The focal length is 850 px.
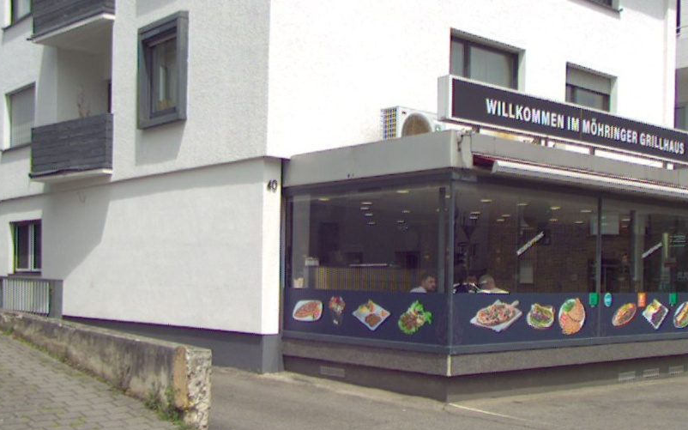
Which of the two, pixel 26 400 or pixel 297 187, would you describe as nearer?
pixel 26 400

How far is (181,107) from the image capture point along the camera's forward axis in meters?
13.3

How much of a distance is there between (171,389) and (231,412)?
4.79 ft

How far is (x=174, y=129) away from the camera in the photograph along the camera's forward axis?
1364cm

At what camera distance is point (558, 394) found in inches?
436

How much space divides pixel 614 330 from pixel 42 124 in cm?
1088

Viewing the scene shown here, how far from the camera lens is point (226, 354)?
12537 millimetres

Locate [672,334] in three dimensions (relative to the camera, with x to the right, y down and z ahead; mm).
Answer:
(4996, 1788, 13602)

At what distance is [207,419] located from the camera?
7.36 metres

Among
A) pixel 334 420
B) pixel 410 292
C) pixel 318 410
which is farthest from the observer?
pixel 410 292

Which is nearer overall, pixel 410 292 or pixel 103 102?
pixel 410 292

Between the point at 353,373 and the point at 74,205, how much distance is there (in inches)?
305

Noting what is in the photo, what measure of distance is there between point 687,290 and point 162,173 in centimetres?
855

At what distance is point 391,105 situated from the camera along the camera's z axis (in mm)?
12852

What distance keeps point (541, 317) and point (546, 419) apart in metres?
2.23

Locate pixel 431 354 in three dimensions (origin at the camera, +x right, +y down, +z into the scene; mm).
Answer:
(1019, 1603, 10184)

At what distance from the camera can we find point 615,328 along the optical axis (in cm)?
1242

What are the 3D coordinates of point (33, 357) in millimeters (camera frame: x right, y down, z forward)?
(-3404, 1495, 8967)

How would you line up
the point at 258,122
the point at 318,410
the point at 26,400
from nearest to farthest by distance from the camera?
1. the point at 26,400
2. the point at 318,410
3. the point at 258,122

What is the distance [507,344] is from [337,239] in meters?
8.21

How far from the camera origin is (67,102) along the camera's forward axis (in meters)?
17.0

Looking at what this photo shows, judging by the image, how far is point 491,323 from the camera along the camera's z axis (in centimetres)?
1046
